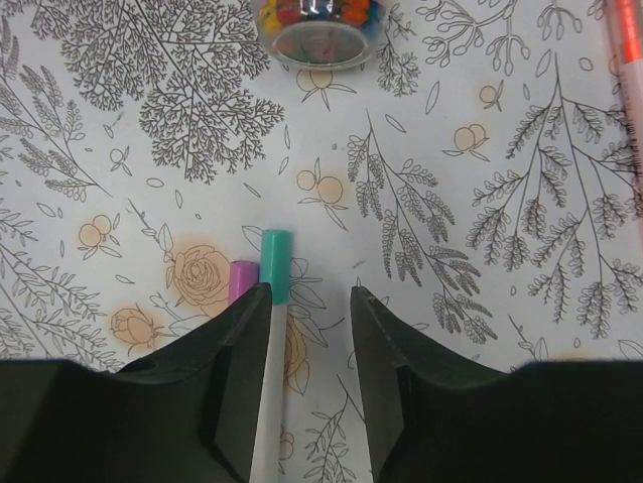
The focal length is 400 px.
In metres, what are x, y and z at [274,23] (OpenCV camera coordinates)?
(-0.015, -0.071, 0.128)

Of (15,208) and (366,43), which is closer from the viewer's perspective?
(366,43)

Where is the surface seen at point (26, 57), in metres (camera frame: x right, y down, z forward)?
(-0.124, -0.077, 0.163)

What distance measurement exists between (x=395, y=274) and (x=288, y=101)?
86 mm

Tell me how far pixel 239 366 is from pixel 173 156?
0.11 m

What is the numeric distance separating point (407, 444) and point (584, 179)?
0.508 ft

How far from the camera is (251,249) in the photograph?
0.17 meters

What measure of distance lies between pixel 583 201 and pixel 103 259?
0.21 m

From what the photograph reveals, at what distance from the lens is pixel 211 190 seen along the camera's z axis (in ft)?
0.55

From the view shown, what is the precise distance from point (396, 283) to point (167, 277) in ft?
0.33

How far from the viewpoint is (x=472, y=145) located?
167 millimetres

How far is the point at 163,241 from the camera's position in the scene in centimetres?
17.0

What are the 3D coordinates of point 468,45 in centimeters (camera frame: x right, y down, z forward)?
(6.0, -8.0, 16.3)

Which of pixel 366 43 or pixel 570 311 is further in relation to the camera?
pixel 570 311

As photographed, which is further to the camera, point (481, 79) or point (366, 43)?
point (481, 79)

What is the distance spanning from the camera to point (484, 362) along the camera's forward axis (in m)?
0.17

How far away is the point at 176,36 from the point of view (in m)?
0.16

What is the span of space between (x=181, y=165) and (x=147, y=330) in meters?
0.07

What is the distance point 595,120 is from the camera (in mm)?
166

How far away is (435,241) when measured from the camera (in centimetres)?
17.0

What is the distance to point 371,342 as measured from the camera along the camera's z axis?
99 mm
